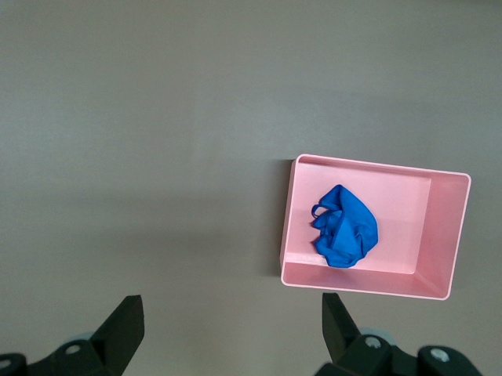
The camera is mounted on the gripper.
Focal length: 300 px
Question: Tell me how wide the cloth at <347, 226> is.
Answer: 13.2 cm

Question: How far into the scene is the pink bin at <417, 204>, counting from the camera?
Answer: 64.7 cm

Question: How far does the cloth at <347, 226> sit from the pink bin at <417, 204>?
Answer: 17.8 cm

